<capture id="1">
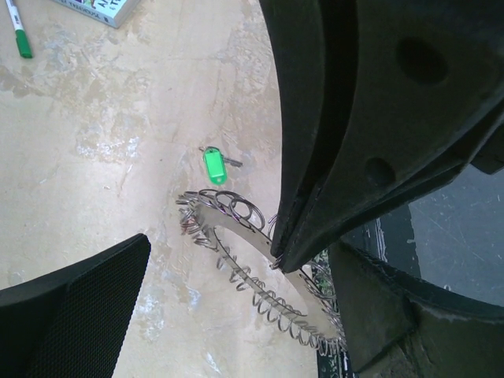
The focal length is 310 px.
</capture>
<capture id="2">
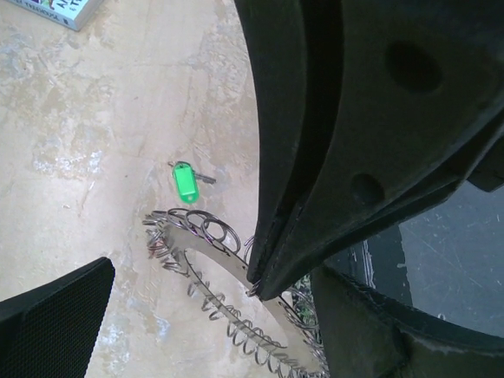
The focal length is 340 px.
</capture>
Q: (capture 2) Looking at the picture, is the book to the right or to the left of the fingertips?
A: left
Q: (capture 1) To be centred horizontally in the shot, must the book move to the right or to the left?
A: right
